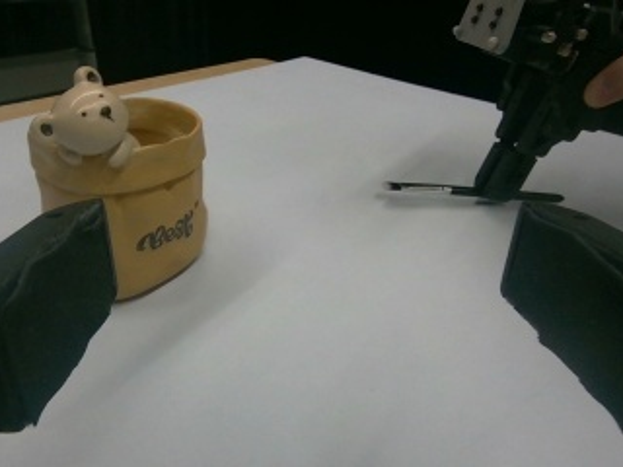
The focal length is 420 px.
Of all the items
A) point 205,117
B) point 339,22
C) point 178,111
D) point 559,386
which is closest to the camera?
point 559,386

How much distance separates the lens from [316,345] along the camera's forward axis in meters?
0.20

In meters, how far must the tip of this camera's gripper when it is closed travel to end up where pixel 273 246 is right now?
0.15

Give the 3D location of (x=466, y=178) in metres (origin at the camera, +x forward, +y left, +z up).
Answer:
(0.381, -0.134, 0.049)

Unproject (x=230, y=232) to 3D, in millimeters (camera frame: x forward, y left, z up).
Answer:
(265, 52, 1)

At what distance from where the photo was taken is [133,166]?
171 mm

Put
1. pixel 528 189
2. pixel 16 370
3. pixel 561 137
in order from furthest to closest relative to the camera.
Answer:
pixel 528 189
pixel 561 137
pixel 16 370

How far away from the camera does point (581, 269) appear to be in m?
0.07

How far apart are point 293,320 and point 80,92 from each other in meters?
0.14

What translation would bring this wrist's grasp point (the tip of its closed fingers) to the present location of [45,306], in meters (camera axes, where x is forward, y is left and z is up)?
(-0.044, 0.039, -0.016)

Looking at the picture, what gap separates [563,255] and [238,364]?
14.0 centimetres

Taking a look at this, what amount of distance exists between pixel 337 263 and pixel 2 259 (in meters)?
0.20

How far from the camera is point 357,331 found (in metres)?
0.21

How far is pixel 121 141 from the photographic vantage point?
0.534 ft

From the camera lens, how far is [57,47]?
162.9 centimetres

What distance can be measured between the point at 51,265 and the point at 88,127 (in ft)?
0.33

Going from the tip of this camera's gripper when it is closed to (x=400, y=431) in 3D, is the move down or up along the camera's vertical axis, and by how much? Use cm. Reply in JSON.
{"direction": "down", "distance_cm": 8.2}

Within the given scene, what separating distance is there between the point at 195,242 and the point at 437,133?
339 mm

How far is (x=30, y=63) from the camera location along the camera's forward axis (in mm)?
1498

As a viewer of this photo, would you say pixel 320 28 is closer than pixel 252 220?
No

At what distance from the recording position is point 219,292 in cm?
21.9

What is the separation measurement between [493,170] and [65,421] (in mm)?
312

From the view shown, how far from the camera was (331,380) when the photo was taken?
7.18 inches

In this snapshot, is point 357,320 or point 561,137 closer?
point 357,320

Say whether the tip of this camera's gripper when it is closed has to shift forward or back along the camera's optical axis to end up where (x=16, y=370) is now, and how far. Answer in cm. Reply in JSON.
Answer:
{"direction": "back", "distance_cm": 5.0}

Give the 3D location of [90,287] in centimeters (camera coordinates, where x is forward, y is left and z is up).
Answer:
(7.6, 4.1, -1.0)

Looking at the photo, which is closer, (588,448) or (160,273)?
(588,448)
